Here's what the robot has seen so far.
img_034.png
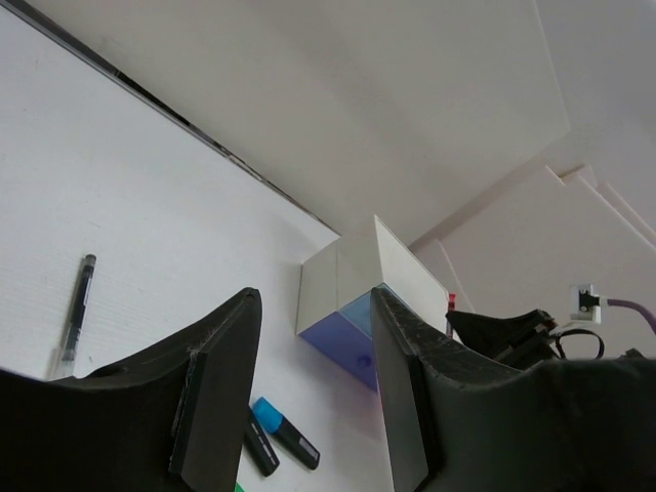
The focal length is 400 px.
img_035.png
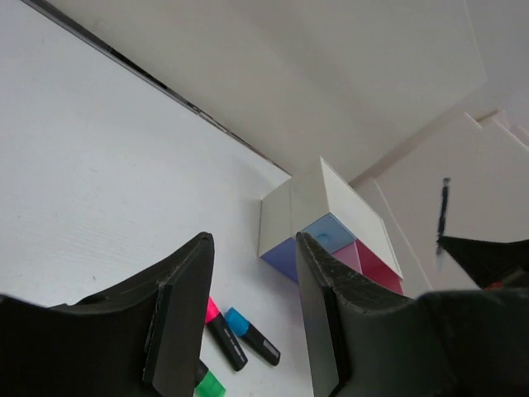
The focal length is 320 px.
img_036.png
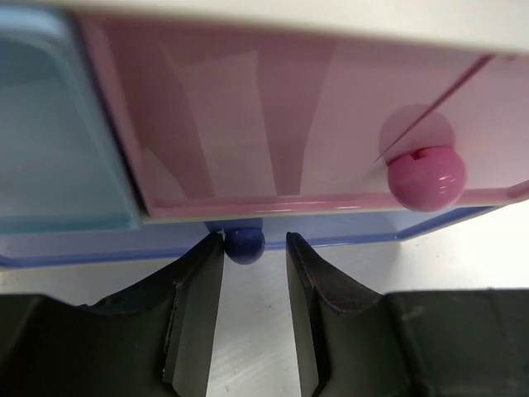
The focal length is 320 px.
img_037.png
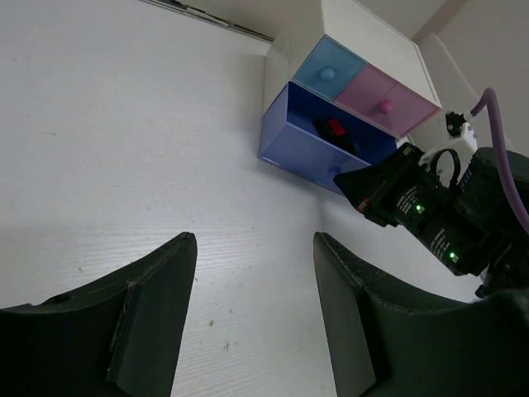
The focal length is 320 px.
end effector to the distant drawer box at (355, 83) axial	33.6 cm.
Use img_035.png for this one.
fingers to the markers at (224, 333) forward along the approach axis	4.8 cm.
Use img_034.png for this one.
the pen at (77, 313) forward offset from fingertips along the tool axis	9.2 cm.
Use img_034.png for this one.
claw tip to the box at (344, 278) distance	44.3 cm.
